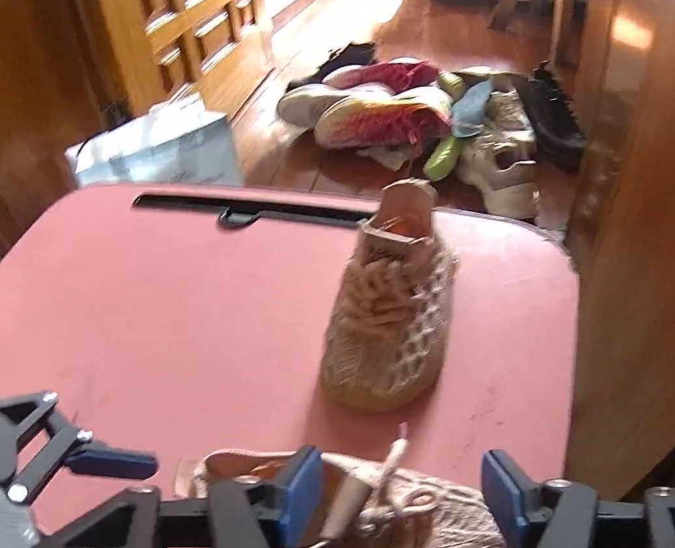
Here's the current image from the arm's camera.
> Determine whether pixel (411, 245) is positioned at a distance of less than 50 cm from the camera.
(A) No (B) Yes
B
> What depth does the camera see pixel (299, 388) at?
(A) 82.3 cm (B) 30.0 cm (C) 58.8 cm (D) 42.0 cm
B
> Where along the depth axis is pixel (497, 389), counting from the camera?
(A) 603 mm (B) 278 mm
B
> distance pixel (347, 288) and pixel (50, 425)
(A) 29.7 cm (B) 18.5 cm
B
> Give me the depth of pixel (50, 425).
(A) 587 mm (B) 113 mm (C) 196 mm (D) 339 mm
C
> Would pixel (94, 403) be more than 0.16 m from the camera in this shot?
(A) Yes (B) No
A
